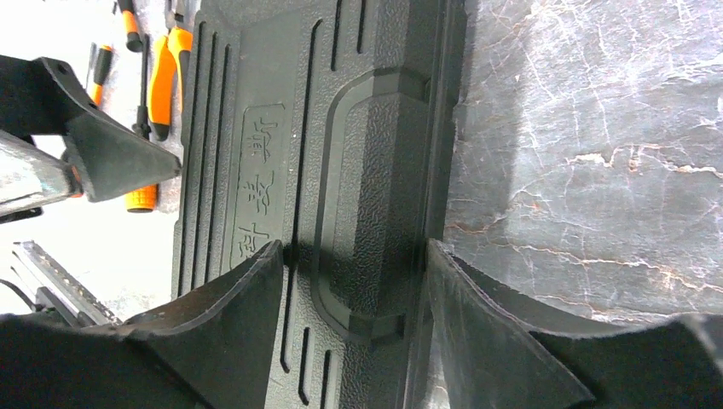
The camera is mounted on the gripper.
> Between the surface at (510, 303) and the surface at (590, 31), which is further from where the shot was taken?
surface at (590, 31)
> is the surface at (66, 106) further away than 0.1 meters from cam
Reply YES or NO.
YES
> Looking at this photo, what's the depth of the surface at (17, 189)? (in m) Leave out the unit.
0.158
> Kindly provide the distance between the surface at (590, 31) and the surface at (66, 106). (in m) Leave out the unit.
0.301
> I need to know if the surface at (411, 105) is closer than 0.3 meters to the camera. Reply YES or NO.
YES
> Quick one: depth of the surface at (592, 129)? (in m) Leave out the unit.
0.146
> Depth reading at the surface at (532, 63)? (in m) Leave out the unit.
0.160
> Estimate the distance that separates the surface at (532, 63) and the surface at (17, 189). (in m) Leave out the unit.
0.230
